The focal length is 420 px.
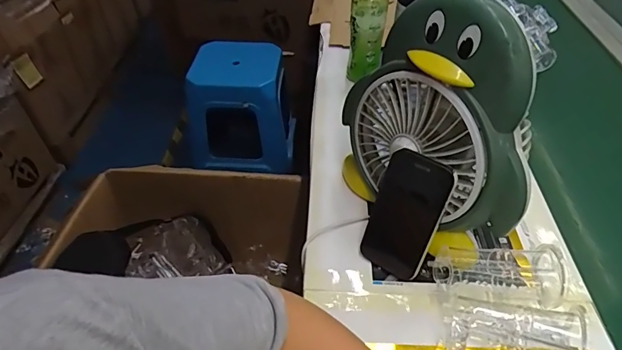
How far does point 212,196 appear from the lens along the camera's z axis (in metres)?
0.86

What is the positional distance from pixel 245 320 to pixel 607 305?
2.715ft

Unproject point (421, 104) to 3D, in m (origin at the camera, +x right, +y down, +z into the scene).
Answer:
(0.121, -0.077, 0.465)

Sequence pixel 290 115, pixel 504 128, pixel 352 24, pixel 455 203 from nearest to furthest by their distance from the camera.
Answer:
1. pixel 504 128
2. pixel 455 203
3. pixel 352 24
4. pixel 290 115

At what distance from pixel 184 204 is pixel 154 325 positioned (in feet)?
2.13

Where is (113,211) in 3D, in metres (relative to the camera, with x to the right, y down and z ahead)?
(-0.399, 0.075, 0.858)

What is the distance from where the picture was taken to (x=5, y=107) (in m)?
1.34

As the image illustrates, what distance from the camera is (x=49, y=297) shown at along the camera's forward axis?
217 mm

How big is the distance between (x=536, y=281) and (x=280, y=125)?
3.640 feet

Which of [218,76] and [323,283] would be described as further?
[218,76]

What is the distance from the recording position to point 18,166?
56.75 inches

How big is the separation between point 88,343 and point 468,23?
0.39 m

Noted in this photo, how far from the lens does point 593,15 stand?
3.377ft

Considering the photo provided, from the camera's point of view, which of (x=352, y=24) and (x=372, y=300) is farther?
(x=352, y=24)

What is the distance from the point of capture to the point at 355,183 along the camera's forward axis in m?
0.62

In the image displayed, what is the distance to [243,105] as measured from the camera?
4.569 feet

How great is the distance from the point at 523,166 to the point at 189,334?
0.36 meters

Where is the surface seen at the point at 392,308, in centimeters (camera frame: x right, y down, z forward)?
(9.5, 15.5, 49.2)

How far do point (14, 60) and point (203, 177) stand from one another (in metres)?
1.04

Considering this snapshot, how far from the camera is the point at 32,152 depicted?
1487 mm

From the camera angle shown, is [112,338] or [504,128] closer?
[112,338]

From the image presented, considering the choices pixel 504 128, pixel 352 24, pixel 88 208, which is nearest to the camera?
pixel 504 128

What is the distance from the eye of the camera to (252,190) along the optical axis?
0.85 meters
